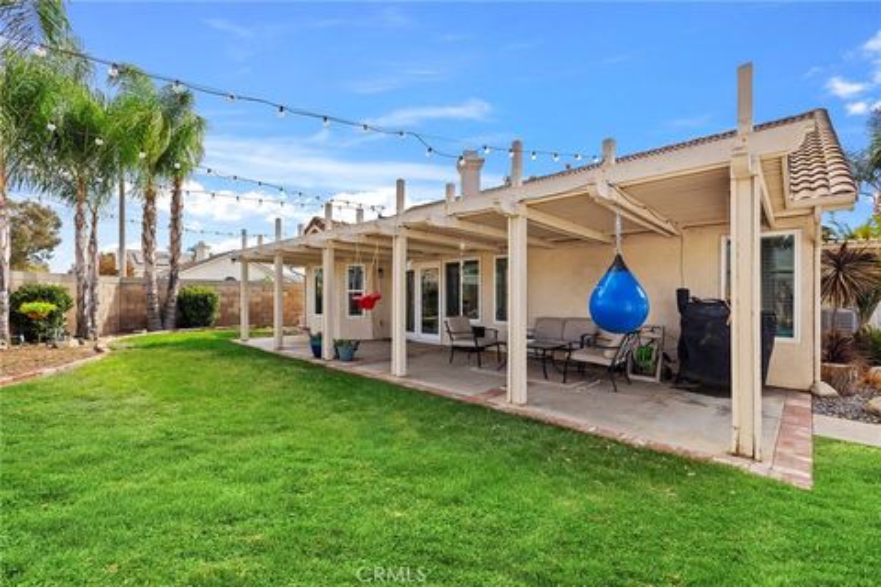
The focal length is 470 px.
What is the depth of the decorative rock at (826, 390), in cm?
647.3
